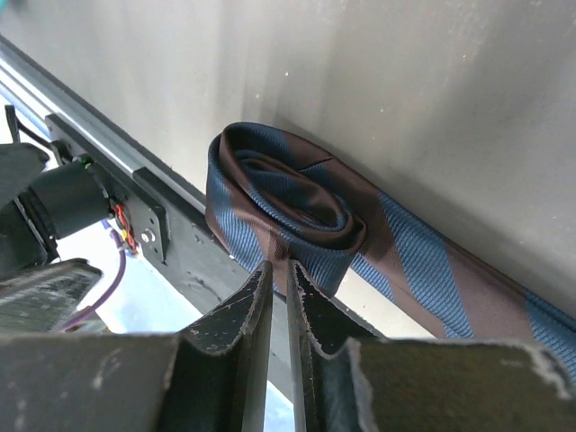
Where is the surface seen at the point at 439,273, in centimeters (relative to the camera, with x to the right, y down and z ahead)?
(5.8, 2.1, 13.5)

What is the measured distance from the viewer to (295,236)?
0.137 meters

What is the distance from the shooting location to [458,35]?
0.106 metres

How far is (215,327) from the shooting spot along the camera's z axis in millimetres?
79

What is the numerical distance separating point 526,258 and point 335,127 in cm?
8.8

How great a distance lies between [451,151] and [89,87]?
0.957 ft

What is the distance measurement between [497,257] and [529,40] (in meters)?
0.073

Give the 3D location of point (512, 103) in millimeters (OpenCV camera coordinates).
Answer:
(68, -35, 105)

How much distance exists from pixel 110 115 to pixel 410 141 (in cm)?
25.7

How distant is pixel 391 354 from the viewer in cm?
3.3

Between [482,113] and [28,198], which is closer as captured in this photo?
[482,113]

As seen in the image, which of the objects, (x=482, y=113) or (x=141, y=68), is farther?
(x=141, y=68)

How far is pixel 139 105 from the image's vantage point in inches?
9.91

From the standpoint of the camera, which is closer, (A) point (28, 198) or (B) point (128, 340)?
(B) point (128, 340)

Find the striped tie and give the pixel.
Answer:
(288, 203)

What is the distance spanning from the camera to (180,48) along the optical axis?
192 millimetres

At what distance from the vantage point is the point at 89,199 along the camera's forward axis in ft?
1.064

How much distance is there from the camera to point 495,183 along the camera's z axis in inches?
4.67
